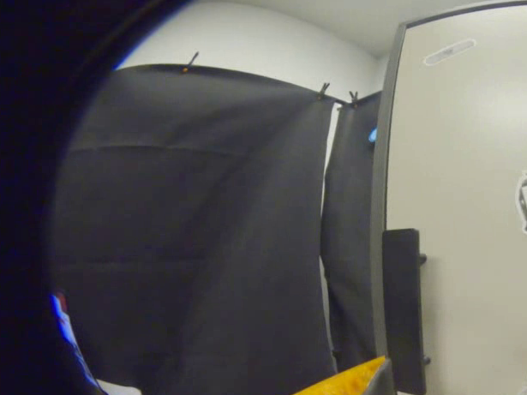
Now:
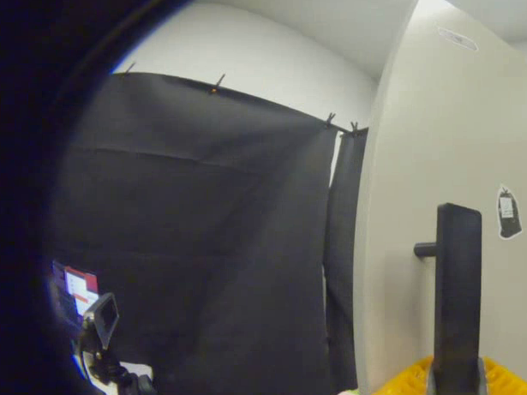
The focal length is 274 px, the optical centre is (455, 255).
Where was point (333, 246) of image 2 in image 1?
[325, 236]
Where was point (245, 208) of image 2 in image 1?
[229, 200]
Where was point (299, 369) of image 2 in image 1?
[294, 370]
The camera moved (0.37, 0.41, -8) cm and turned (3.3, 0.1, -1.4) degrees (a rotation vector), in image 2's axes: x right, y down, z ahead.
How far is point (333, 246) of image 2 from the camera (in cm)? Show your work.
In image 1: (325, 236)
Lens distortion: too large to triangulate
Depth: about 98.0 cm
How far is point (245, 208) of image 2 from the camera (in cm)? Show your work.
In image 1: (229, 200)
Lens distortion: too large to triangulate
Depth: about 70.3 cm
